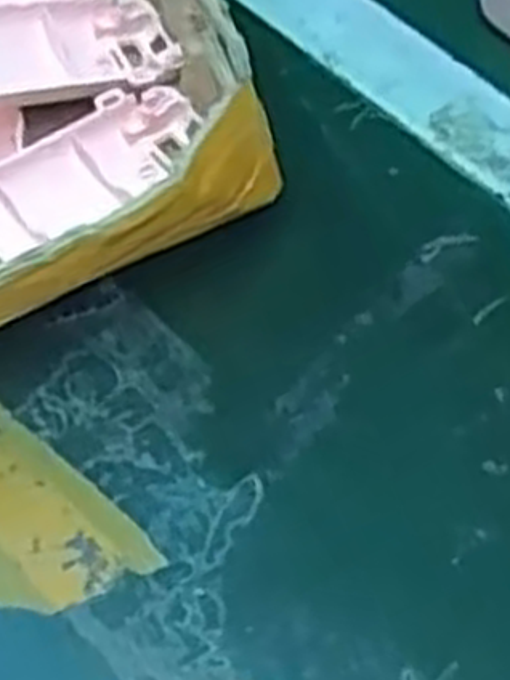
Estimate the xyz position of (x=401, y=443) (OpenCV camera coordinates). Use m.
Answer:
(0.050, 0.035, 0.408)

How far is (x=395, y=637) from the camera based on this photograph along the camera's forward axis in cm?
36.5

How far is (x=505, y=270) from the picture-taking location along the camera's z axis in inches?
17.69

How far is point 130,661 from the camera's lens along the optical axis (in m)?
0.361

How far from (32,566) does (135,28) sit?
22.7 centimetres

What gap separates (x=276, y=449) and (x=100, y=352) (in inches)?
2.86

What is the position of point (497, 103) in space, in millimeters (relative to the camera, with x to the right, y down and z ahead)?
(95, -91, 490)

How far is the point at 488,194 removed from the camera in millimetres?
470

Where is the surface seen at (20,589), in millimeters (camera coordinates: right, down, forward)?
(-74, 78, 377)

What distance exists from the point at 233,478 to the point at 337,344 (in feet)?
0.219

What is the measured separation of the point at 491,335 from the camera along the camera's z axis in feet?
1.422

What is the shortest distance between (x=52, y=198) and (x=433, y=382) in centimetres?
15.0

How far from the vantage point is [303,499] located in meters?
0.394

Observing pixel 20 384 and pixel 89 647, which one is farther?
pixel 20 384

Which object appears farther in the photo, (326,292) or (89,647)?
(326,292)

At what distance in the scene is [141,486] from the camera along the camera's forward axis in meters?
0.397

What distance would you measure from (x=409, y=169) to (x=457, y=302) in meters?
0.066

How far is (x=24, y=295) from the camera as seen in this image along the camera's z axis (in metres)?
0.388

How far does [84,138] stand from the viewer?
1.472 ft

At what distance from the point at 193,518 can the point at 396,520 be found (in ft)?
0.217
